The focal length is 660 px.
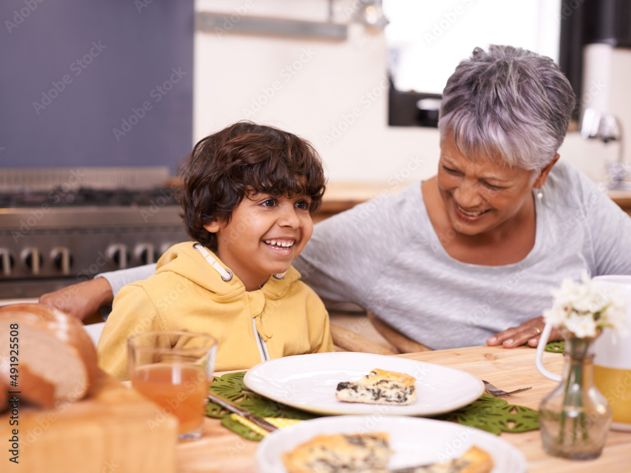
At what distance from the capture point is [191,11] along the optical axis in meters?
2.97

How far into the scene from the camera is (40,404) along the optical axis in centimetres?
62

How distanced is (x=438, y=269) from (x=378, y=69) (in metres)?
2.09

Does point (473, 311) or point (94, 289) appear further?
point (473, 311)

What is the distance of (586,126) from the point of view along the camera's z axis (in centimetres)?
365

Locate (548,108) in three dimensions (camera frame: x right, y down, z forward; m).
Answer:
(0.48, -0.26, 1.36)

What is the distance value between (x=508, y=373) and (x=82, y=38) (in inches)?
95.2

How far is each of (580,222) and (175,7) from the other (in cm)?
209

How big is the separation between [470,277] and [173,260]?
70 centimetres

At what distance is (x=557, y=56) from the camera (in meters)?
3.70

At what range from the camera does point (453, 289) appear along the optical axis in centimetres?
154

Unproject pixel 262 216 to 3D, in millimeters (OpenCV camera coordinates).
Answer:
(-103, -38, 1262)

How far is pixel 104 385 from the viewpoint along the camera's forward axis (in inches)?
26.7

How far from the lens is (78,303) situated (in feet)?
4.20

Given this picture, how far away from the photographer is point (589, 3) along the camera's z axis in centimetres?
361

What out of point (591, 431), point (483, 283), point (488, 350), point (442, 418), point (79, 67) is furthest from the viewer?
point (79, 67)

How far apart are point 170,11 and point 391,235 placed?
74.4 inches

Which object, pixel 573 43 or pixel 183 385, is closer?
pixel 183 385

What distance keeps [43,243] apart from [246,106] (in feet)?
4.15

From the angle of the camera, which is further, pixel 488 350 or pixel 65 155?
pixel 65 155

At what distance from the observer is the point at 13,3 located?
2.64 meters

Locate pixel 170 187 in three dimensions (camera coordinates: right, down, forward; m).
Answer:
(-0.62, -0.21, 2.78)

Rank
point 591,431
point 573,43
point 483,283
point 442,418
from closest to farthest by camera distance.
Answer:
point 591,431 < point 442,418 < point 483,283 < point 573,43
